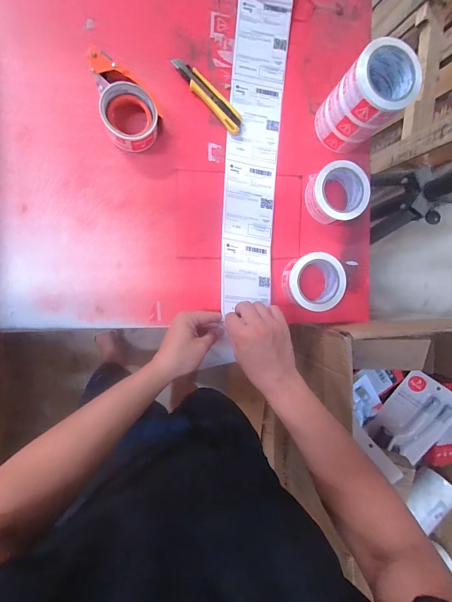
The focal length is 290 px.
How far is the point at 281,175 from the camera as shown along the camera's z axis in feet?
1.854

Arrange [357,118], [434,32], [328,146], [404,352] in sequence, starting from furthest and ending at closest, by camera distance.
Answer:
[434,32] → [404,352] → [328,146] → [357,118]

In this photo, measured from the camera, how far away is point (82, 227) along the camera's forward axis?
508mm

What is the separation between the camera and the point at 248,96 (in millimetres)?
551

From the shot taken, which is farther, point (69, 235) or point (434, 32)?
point (434, 32)

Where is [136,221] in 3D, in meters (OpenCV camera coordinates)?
(-0.161, -0.144, 0.526)

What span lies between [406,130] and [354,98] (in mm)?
616

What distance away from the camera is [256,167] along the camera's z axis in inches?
21.83

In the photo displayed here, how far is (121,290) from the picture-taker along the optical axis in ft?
1.739

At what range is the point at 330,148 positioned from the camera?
57.0 centimetres

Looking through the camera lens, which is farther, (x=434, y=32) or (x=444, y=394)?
(x=434, y=32)

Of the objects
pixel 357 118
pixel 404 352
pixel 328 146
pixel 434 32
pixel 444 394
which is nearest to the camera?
pixel 357 118

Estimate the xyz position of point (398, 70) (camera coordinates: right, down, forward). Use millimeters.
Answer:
(272, -363, 460)

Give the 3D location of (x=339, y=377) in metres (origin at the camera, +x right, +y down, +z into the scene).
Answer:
(0.196, 0.132, 0.505)

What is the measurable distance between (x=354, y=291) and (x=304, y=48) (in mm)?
480

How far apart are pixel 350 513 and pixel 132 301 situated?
0.449 m

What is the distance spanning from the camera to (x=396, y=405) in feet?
2.712

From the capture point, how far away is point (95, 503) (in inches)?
12.50

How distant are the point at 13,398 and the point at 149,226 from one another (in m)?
1.058

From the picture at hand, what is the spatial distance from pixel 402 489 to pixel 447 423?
250 mm

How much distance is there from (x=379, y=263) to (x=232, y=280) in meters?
0.926

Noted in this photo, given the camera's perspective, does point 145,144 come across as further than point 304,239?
No

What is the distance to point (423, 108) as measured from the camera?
905 mm
